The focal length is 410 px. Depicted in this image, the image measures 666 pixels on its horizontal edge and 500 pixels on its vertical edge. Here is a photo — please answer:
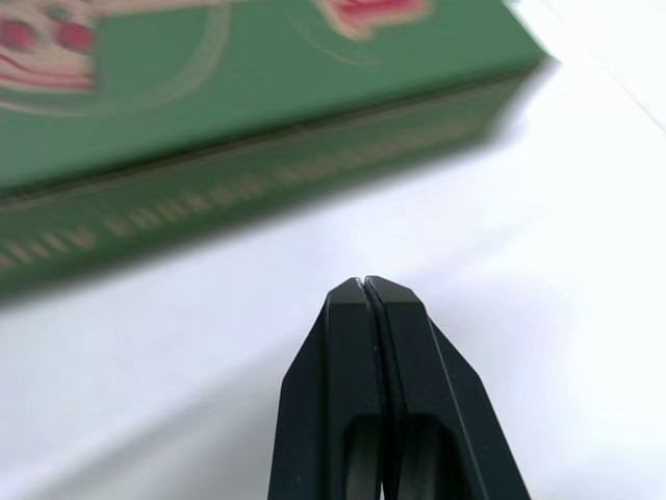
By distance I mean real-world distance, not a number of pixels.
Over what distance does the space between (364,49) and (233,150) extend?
0.053 metres

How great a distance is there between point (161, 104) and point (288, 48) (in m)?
0.040

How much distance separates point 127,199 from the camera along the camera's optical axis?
0.107 meters

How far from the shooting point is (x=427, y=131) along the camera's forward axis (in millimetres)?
149

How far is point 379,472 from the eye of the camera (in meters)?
0.061

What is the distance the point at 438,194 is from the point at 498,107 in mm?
41

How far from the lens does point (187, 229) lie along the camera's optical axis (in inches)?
5.20

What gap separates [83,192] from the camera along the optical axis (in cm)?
9.8

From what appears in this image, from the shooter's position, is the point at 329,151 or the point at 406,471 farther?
the point at 329,151

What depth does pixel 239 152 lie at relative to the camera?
110 mm

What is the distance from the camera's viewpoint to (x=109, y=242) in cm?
12.0

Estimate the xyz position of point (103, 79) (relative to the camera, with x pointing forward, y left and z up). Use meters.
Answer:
(0.104, 0.059, 0.044)

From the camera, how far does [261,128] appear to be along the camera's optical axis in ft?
0.354

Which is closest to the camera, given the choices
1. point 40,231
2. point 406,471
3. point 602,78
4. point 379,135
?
point 406,471

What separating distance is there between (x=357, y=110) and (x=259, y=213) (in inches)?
1.93

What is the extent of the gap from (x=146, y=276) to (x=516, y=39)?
0.152 m

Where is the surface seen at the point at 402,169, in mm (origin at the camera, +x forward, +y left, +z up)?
(164, -27, 33)

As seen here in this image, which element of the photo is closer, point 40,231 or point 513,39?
point 40,231

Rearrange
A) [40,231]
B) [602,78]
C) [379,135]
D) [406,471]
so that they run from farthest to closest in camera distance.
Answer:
[602,78] → [379,135] → [40,231] → [406,471]

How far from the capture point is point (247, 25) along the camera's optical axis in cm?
11.8

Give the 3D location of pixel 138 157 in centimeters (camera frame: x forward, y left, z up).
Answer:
(9.8, 4.8, 2.3)

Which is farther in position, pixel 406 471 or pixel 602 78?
pixel 602 78

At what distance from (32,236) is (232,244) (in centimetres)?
5.5
